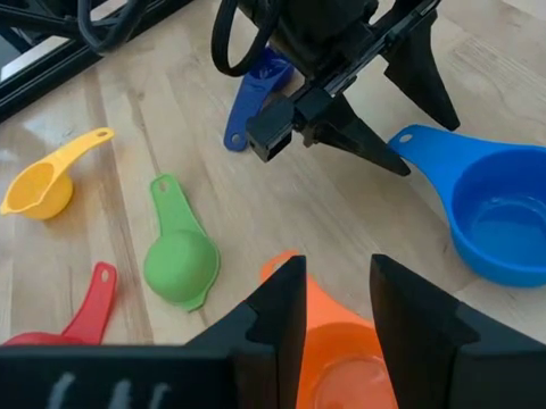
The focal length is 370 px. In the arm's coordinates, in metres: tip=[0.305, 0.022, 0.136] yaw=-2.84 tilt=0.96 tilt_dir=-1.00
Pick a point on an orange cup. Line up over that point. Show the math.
Orange cup: pixel (327, 352)
Going straight down, the gripper lands at: (401, 350)
Offset right in the image ≈ -0.043 m
Offset up in the image ≈ -0.001 m
Image right, in the arm's axes = (cos(yaw), sin(yaw)) = (cos(-2.84), sin(-2.84)) = (-0.955, -0.297)
Image up, in the arm's axes = (-sin(yaw), cos(yaw)) = (0.297, -0.955)
Move = offset right × image right + offset up × image up = -0.043 × (-0.955, -0.297) + (-0.001) × (0.297, -0.955) = (0.041, 0.014) m
Goal = tip + move = (0.305, 0.022) + (0.041, 0.014) = (0.346, 0.036) m
Distance to move = √(0.041² + 0.014²) = 0.043 m
Already lined up (within 0.02 m)? 0.043 ≥ 0.02, so no
